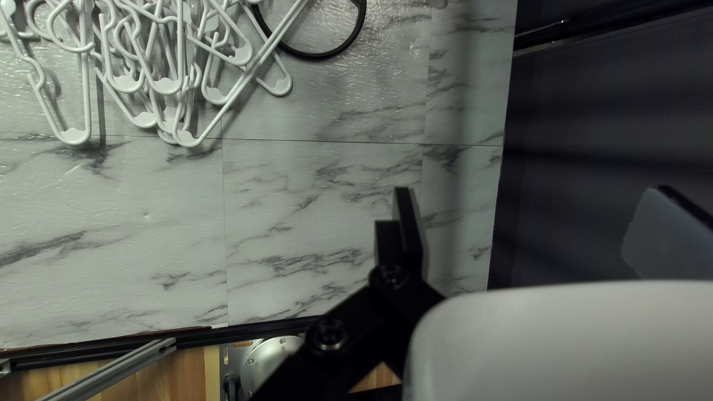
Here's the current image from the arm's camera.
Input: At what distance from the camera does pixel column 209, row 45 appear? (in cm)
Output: Approximately 50.9cm.
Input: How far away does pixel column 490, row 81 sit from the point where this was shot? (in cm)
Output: Looks like 66.4cm.
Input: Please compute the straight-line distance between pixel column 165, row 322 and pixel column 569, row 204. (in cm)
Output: Best guess: 69.4cm.
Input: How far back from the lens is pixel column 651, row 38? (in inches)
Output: That's 22.1in.
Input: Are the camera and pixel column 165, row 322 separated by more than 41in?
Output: no
